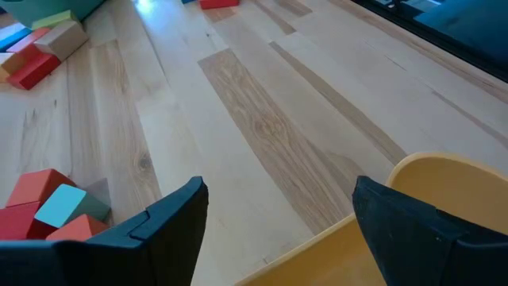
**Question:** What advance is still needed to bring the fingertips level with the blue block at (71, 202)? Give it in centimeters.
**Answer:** 6.9cm

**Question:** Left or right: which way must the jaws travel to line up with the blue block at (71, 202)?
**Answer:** left

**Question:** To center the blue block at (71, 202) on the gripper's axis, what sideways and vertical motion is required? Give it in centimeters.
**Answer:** left: 15.0cm, then down: 5.2cm

